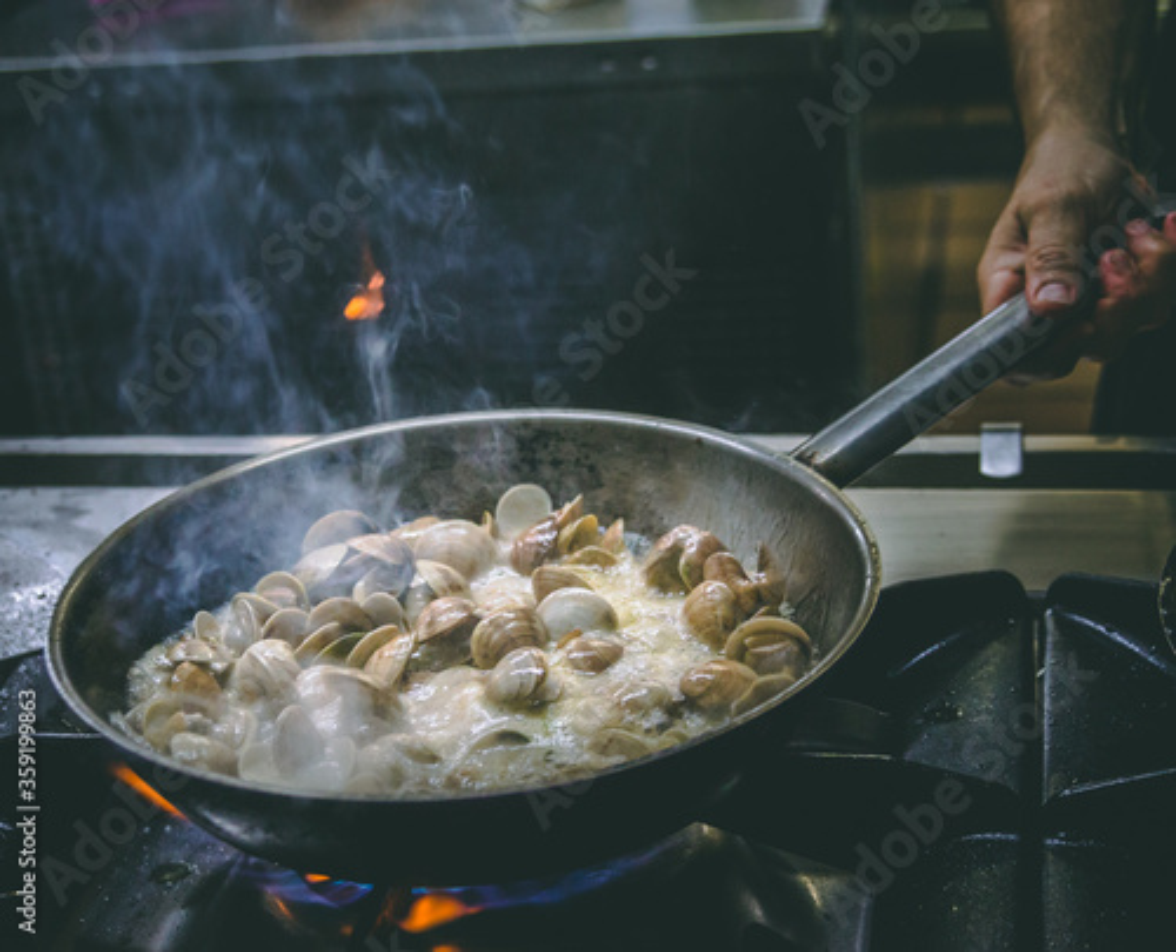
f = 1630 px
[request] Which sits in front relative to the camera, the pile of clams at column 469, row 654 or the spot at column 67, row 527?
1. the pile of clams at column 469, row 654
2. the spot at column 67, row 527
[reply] 1. the pile of clams at column 469, row 654
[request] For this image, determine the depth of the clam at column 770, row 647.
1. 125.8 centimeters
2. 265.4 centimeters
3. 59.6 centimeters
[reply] 3. 59.6 centimeters
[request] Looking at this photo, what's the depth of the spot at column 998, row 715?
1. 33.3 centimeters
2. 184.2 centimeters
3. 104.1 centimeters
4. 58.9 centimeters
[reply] 4. 58.9 centimeters
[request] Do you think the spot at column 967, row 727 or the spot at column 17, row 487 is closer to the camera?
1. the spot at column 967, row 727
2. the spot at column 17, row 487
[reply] 1. the spot at column 967, row 727
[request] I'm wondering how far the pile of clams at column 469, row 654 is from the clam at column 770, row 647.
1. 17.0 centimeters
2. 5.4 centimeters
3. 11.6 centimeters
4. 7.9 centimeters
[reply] 3. 11.6 centimeters
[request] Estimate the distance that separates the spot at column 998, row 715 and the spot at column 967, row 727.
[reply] 1.3 centimeters.
